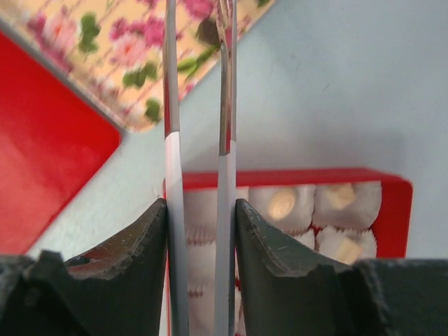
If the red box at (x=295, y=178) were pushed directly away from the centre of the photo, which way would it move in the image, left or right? Right
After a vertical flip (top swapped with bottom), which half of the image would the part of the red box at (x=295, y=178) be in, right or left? Right
